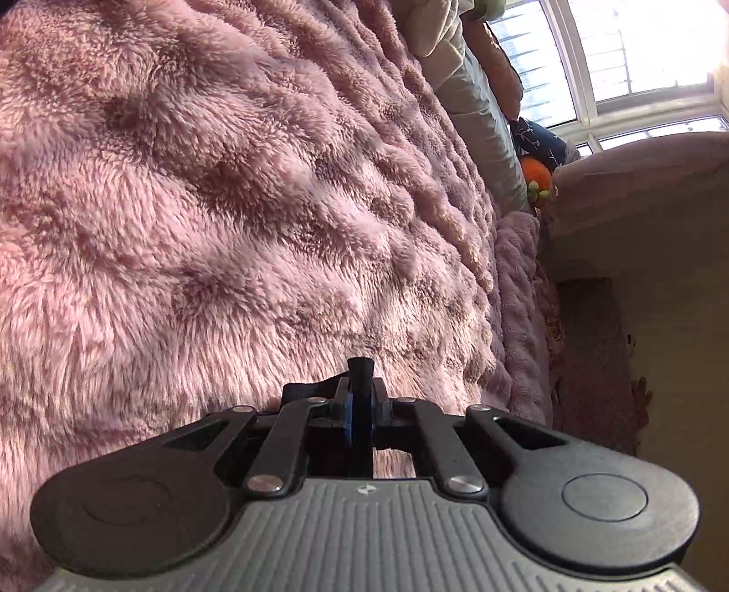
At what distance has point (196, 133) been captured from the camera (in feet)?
0.499

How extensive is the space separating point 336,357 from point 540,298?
1201 millimetres

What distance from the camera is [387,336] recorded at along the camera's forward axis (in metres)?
0.276

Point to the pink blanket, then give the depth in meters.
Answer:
(228, 205), 0.175 meters

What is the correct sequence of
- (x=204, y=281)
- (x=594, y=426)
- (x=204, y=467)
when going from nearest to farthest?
(x=204, y=467), (x=204, y=281), (x=594, y=426)

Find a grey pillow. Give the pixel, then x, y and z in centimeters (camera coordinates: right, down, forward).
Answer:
(483, 105), at (34.1, -57.3, 81.5)

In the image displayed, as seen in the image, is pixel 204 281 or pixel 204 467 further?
pixel 204 281

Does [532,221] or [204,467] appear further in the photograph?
[532,221]

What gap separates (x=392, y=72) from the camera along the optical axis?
0.468 meters

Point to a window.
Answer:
(638,55)

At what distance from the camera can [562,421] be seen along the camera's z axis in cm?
146.9

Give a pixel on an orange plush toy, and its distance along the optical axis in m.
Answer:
[536,176], 1.192 m

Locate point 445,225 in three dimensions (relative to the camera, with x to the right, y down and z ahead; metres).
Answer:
(0.110, -0.108, 0.446)

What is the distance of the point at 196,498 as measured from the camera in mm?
51

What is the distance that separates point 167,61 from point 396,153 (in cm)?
27.0

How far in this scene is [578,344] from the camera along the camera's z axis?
1.601 metres

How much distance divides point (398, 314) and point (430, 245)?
131 mm

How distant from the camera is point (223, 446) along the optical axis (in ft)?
0.237

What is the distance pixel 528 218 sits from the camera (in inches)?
39.31

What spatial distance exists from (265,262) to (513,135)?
148.0 centimetres

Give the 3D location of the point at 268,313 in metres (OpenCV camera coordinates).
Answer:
(-0.052, 0.004, 0.181)
